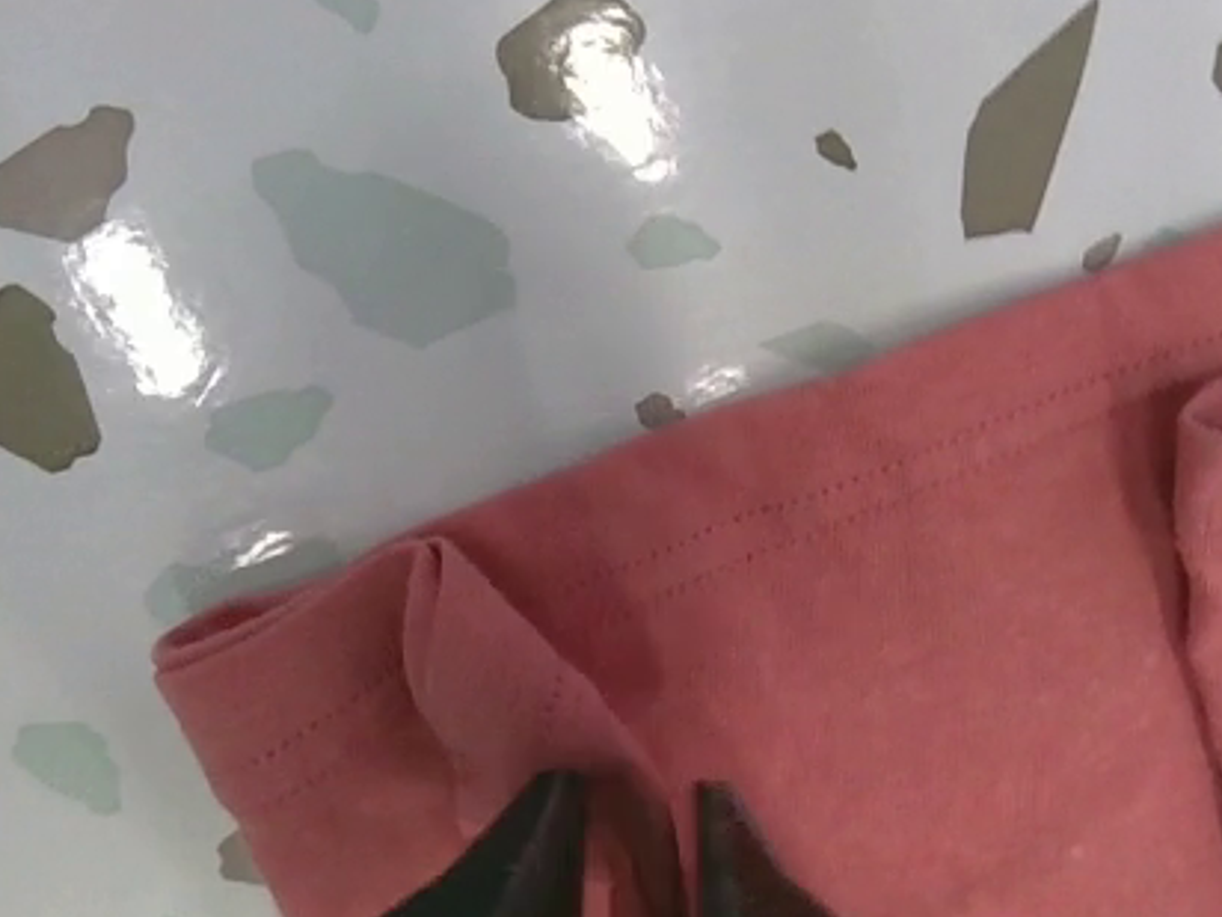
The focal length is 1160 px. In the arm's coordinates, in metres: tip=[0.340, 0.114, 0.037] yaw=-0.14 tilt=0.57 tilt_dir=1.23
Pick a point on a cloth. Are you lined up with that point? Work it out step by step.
Cloth: at (1149, 639)
Going straight down, the gripper lands at: (631, 787)
Offset right in the picture ≈ 0.082 m
Offset up in the picture ≈ 0.011 m
Picture right, in the arm's axes = (cos(yaw), sin(yaw)) = (cos(-0.14), sin(-0.14)) = (0.990, -0.140)
Picture up, in the arm's axes = (-sin(yaw), cos(yaw)) = (0.140, 0.990)
Move = offset right × picture right + offset up × picture up = 0.082 × (0.990, -0.140) + 0.011 × (0.140, 0.990) = (0.083, -0.001) m
Goal = tip + move = (0.340, 0.114) + (0.083, -0.001) = (0.423, 0.113) m
Length of the move = √(0.083² + (-0.001)²) = 0.083 m
Lined up (within 0.02 m)? 0.083 ≥ 0.02, so no
